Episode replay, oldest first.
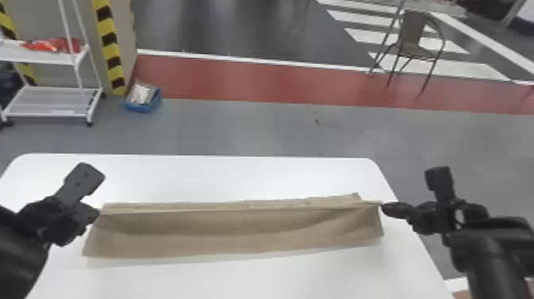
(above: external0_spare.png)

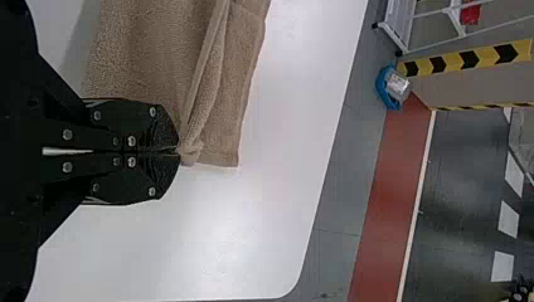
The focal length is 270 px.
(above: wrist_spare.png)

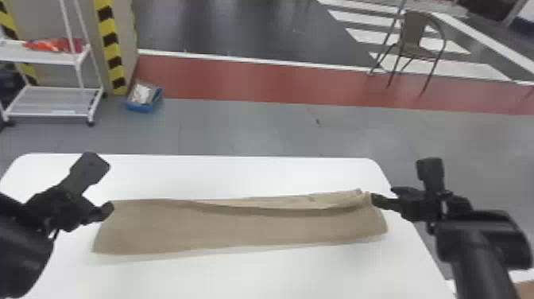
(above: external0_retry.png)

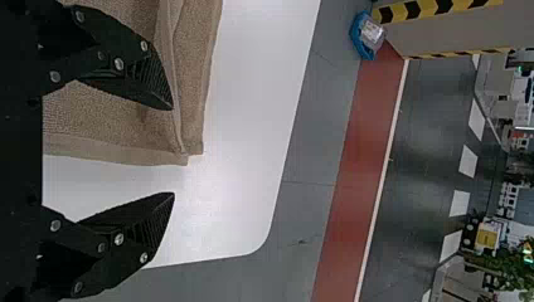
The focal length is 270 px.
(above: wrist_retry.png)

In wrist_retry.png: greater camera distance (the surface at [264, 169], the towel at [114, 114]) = surface at [264, 169]
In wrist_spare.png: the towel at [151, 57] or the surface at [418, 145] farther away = surface at [418, 145]
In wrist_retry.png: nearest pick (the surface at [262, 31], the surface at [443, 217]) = surface at [262, 31]
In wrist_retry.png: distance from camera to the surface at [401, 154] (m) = 3.06
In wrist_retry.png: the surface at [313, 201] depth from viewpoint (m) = 1.94
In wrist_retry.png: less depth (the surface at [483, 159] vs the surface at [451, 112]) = surface at [451, 112]
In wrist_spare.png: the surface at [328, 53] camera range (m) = 0.44
